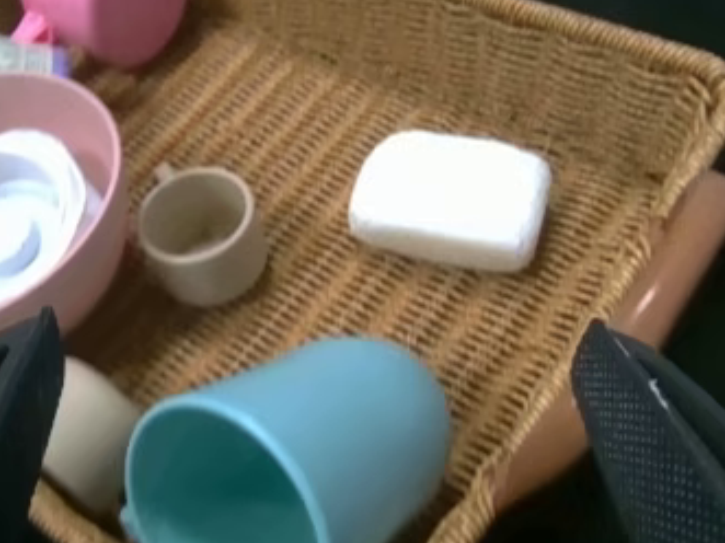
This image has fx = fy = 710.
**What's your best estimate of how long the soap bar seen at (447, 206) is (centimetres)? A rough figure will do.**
8 cm

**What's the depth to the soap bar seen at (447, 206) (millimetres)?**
312 mm

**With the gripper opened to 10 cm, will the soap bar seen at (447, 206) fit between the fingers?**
Yes

